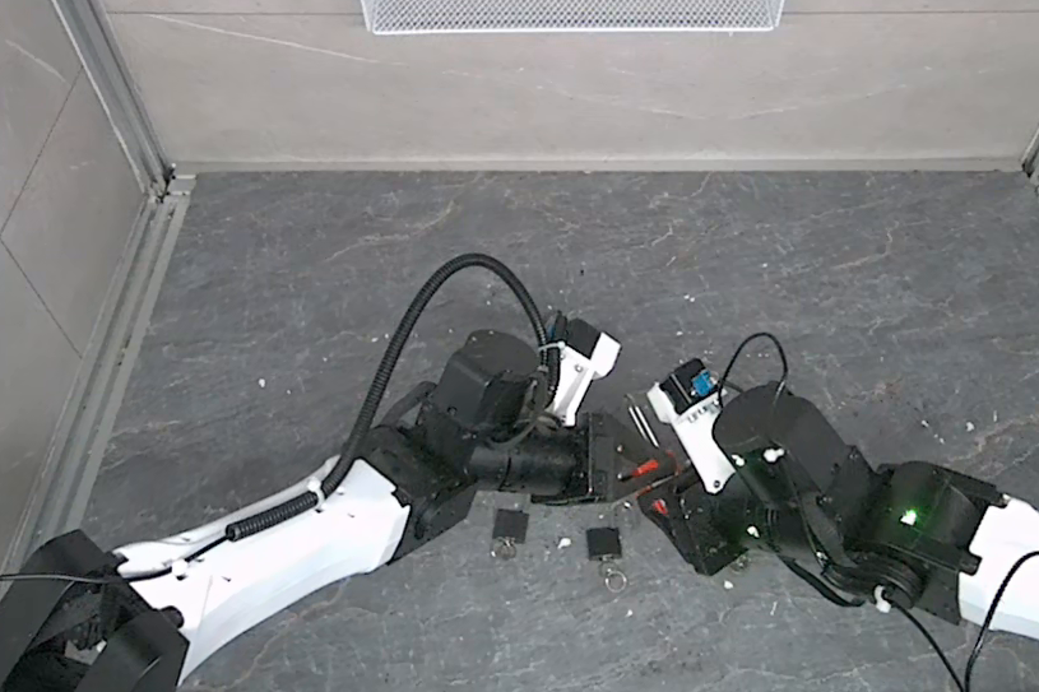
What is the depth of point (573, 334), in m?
0.764
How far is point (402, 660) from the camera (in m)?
0.839
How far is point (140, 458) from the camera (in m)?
0.973
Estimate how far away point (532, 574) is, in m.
0.891
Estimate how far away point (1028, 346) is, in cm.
106.3
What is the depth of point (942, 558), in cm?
52.6
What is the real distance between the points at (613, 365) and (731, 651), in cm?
30.1
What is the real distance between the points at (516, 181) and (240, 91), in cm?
36.6
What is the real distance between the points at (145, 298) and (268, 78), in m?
0.306
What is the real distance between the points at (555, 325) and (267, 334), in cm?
44.7
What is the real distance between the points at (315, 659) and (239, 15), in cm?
70.9
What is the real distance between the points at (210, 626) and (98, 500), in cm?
56.1
